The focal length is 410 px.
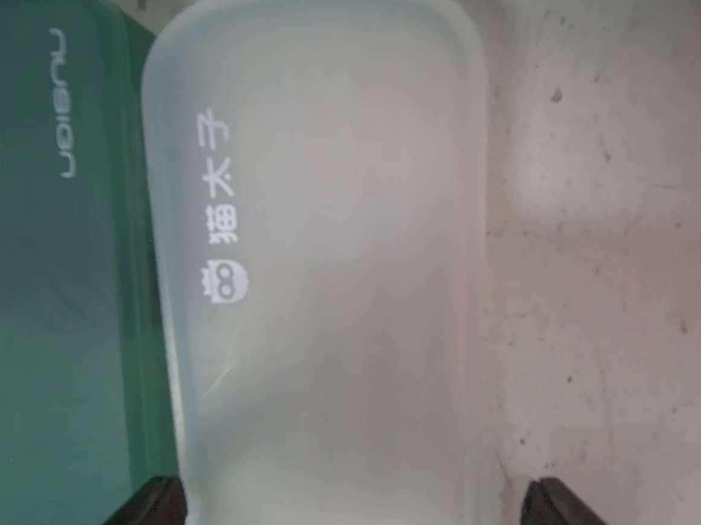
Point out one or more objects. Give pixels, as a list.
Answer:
- frosted clear plastic pencil case (323, 224)

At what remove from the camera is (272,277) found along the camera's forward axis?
0.10 metres

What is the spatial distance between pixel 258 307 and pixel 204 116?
0.04 meters

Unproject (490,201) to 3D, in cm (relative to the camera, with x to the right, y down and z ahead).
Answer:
(3.4, -1.4, 9.8)

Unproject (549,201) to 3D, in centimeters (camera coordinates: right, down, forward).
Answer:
(4.8, -1.3, 9.6)

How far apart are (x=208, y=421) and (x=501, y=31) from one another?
0.380 ft

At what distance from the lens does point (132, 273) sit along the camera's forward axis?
0.10 metres

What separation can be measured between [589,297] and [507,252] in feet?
0.07

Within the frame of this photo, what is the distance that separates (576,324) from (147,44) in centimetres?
12.1

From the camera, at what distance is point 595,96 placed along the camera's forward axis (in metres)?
0.09

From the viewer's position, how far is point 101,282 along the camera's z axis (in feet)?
0.32

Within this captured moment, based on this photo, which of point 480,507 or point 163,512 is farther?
point 480,507

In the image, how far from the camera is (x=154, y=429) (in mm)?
104

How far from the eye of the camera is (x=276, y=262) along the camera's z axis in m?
0.10

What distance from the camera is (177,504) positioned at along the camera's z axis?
0.09m

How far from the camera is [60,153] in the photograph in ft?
0.31
